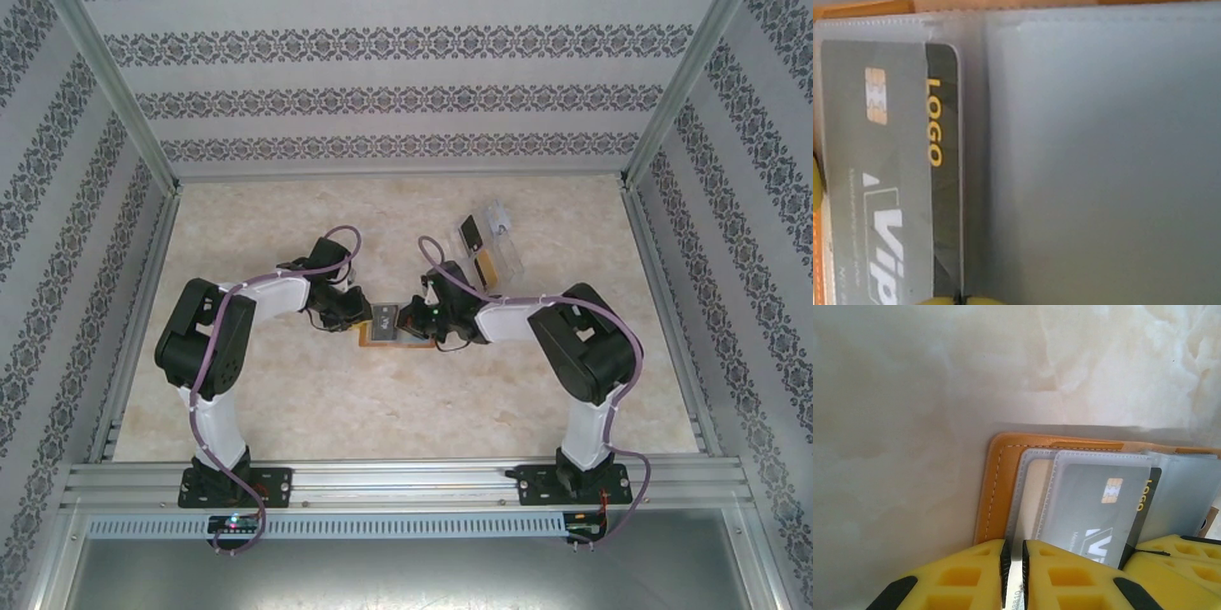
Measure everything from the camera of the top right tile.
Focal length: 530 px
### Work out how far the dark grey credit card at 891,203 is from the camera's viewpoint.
115mm.

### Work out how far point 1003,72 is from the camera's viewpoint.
87mm.

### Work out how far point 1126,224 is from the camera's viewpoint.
77mm.

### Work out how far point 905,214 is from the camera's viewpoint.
112mm.

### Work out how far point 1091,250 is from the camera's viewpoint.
81mm.

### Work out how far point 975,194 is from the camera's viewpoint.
96mm.

